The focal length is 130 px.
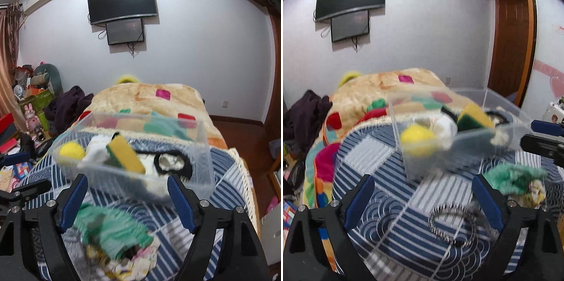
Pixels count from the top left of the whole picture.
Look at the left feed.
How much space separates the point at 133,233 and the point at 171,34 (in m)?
1.58

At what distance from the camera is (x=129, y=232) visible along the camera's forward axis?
122mm

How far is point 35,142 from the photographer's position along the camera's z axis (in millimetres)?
720

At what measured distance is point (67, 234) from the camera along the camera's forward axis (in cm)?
11.6

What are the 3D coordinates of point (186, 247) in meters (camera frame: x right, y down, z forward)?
(0.067, 0.140, 0.129)

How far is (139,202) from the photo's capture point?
0.19m

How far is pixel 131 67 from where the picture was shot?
1.33 metres

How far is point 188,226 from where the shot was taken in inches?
2.56

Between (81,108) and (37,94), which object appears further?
(37,94)

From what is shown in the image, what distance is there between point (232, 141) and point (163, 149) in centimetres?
139.2

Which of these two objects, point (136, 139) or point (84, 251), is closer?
point (84, 251)

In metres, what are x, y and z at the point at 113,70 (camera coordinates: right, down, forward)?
(-0.290, -0.810, 1.362)

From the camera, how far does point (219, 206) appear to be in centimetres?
16.9

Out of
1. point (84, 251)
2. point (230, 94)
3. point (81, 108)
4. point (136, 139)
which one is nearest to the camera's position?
point (84, 251)

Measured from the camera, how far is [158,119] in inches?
10.80

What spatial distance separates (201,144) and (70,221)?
0.21m

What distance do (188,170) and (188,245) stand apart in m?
0.11
